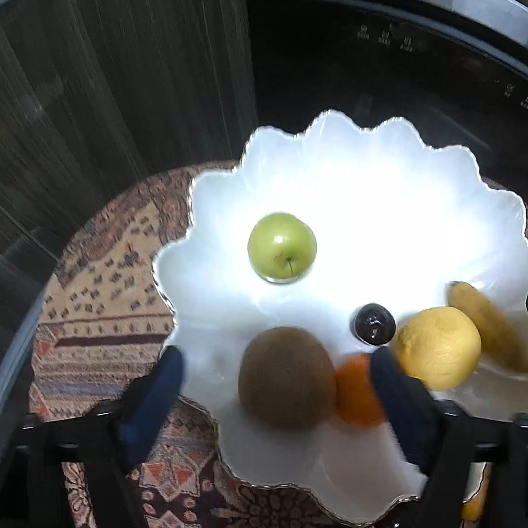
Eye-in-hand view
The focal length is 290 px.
Operator: How far do you reckon the green apple near (280, 243) is from the small yellow fruit near (437, 347)? Answer in a sentence.
Robot: That's roughly 11.6 cm.
Operator: Planning a pinch grasp on the green apple: how wide is it? Answer in a sentence.
Robot: It measures about 4.7 cm.
Operator: Which one is farther, camera-wise: the green apple or the small yellow fruit near (437, 347)? Tell me briefly.
Robot: The green apple, I'd say.
